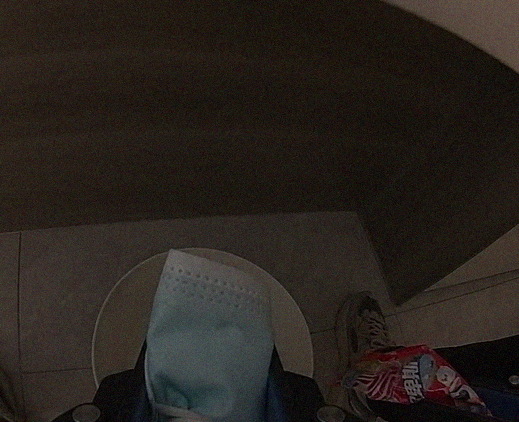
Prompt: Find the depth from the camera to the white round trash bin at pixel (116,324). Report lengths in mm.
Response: 357

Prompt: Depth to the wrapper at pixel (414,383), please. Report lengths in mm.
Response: 145

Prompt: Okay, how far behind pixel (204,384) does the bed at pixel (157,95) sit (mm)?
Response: 379

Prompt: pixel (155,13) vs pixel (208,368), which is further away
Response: pixel (155,13)

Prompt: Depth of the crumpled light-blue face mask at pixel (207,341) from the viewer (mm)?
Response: 87

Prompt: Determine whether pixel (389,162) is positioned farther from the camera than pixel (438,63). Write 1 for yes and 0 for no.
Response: 1

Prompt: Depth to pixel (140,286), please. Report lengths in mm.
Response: 391

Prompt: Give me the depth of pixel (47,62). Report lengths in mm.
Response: 355

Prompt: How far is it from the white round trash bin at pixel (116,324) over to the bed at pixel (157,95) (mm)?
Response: 301

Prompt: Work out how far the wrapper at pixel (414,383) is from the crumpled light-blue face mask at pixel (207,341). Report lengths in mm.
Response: 115

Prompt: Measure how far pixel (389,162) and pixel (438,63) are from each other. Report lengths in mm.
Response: 274

